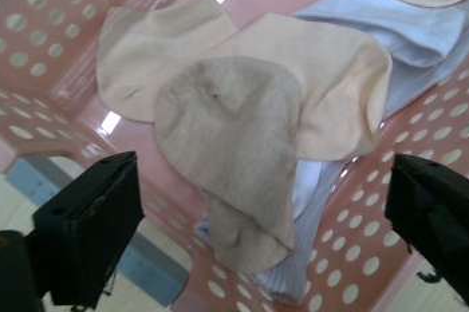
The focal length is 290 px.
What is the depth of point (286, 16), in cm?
17.7
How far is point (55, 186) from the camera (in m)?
0.11
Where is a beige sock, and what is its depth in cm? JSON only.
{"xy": [149, 40], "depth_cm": 18.5}
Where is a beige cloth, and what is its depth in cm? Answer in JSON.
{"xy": [228, 107], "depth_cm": 16.9}
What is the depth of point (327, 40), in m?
0.17
